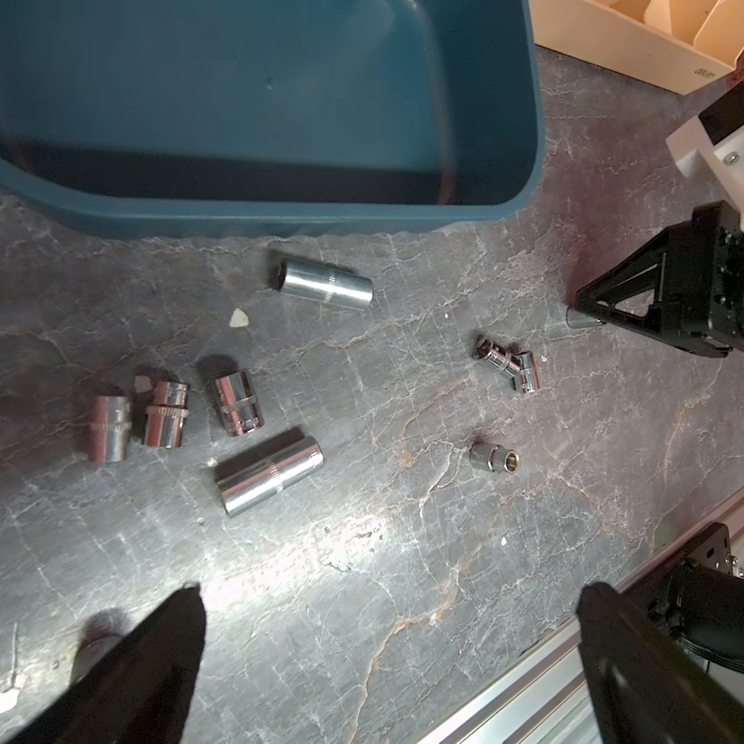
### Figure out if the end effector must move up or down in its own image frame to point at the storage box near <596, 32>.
up

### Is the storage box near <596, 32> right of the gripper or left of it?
right

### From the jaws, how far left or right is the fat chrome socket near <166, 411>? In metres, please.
left: 0.090

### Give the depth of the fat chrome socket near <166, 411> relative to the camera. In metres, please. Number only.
0.169

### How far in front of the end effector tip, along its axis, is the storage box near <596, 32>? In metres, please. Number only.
0.318

